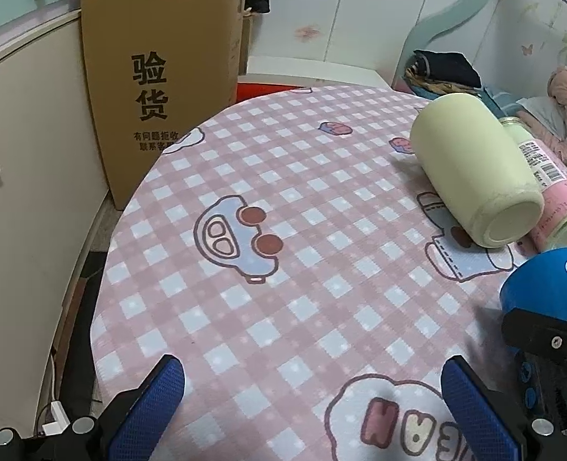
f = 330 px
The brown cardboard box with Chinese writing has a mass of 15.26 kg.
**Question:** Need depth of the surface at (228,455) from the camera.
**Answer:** 0.107 meters

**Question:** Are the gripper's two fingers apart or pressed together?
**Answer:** Apart

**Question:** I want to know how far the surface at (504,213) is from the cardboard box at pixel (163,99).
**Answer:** 0.942 meters

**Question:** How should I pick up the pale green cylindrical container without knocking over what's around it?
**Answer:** Grip its sides and lift straight up

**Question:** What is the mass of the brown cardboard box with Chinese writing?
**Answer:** 15.26 kg

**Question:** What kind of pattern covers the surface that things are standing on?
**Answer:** Pink and white checks with cartoon animals

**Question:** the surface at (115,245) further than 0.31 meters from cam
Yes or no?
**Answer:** no

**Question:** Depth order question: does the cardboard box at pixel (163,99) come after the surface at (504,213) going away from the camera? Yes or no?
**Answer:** yes

